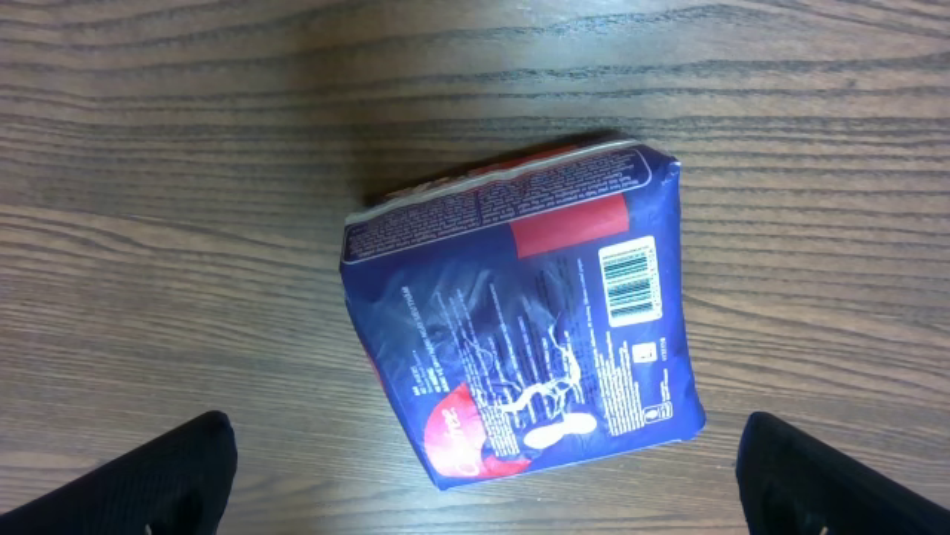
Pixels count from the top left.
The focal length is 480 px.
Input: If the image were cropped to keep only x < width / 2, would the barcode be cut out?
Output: yes
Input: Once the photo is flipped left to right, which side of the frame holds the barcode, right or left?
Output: left
